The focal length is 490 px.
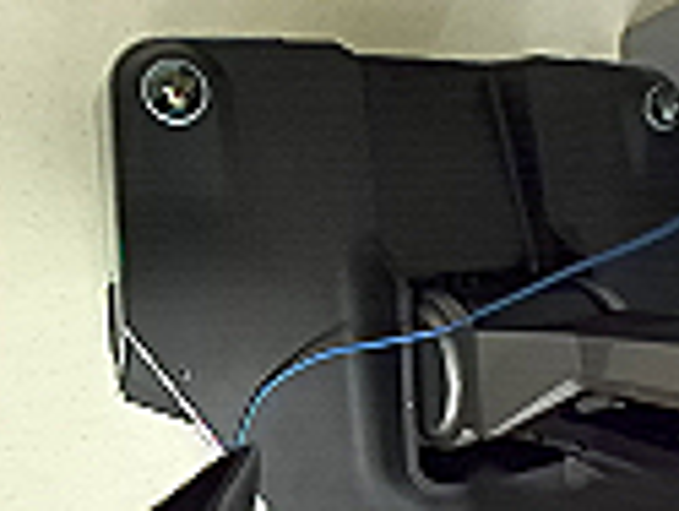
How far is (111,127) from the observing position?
0.395 meters

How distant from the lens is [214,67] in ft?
1.381

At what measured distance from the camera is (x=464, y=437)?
367 mm

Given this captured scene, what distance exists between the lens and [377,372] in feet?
1.350

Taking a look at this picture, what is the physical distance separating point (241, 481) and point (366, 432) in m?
0.309

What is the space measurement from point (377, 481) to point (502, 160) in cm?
35.6

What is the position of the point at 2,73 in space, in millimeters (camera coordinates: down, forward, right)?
(-234, 621, -433)

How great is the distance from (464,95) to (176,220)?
346 mm

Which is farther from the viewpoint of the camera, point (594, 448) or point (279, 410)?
point (279, 410)

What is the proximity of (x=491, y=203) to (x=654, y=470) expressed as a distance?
0.337 m

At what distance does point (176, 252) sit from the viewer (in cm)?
40.2

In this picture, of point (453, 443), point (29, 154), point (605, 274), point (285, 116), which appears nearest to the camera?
point (453, 443)

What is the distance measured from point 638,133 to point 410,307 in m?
0.375

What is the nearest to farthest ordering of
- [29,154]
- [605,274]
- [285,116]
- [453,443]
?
[453,443] < [285,116] < [605,274] < [29,154]

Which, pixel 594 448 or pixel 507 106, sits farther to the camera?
pixel 507 106

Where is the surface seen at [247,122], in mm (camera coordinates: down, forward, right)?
(-116, 429, -81)

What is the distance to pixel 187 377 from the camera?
39.1 centimetres

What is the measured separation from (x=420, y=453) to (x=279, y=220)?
23.1 cm

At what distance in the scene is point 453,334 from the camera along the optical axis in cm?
36.9

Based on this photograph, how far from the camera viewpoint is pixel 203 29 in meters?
0.692

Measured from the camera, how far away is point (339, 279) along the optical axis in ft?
1.407

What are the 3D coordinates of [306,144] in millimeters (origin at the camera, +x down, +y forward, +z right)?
(-100, 442, -29)

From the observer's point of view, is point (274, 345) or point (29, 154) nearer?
point (274, 345)
